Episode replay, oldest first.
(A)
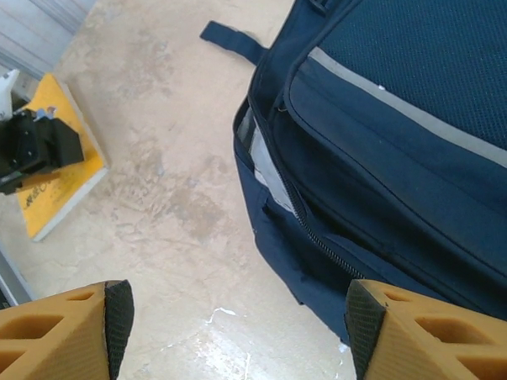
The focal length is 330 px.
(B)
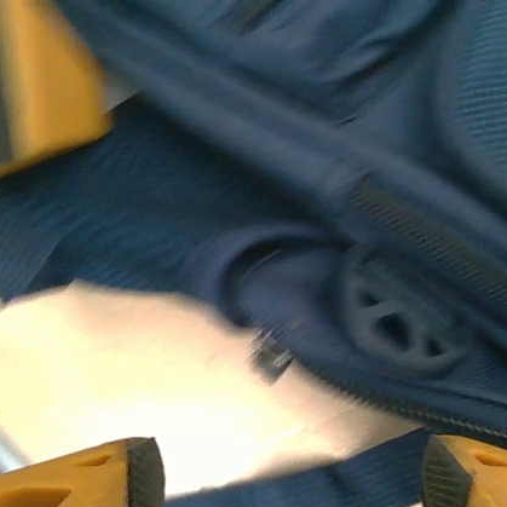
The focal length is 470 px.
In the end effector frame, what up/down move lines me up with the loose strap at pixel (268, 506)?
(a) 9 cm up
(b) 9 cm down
(b) 9 cm down
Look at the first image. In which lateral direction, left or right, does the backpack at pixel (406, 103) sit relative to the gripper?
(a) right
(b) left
(a) right
